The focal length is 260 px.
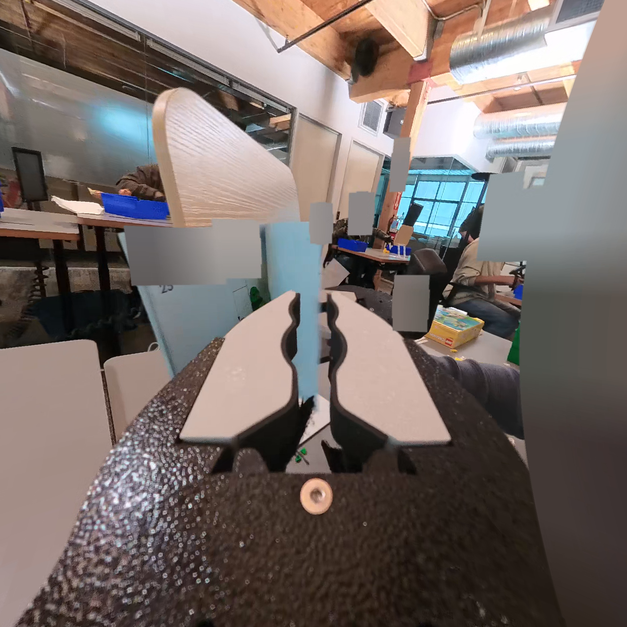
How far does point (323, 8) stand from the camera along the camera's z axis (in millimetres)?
3289

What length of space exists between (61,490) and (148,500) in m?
0.283

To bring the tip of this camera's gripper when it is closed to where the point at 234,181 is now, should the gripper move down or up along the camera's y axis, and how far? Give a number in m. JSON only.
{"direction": "up", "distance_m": 0.108}

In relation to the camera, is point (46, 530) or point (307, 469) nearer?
point (46, 530)

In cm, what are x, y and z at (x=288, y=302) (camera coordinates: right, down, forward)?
(-1.1, -0.5, 11.6)

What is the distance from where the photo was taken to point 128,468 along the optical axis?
57 millimetres

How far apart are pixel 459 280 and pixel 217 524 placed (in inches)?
108.44

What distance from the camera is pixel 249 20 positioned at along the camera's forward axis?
10.058 feet

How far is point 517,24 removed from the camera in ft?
7.096

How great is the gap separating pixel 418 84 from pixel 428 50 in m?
0.313

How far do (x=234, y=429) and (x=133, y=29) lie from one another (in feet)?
13.702

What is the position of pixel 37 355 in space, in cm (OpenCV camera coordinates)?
(-40.7, 6.1, 38.7)

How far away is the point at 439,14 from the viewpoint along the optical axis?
3.052 metres

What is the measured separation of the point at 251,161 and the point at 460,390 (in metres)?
0.287

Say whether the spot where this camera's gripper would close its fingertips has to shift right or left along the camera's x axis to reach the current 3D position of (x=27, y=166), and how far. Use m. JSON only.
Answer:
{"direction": "left", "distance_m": 1.817}

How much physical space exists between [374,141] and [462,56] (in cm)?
255.2

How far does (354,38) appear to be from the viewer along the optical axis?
369.4 cm

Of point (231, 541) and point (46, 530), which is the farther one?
point (46, 530)

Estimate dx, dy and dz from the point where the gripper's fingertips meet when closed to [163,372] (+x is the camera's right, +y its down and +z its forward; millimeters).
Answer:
(-270, 115, 330)

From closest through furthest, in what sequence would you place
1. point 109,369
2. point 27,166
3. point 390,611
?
1. point 390,611
2. point 109,369
3. point 27,166

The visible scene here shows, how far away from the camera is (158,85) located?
9.505ft

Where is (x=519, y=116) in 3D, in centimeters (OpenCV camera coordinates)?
(312.8, -299.9, 400.3)

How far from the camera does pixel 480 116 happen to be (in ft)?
14.354

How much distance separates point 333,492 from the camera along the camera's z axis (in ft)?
0.165

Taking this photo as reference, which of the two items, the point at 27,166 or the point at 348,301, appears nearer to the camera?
the point at 348,301

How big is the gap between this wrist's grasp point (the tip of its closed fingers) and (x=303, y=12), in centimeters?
491.8

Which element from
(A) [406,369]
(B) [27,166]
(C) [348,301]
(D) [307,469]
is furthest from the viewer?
(B) [27,166]
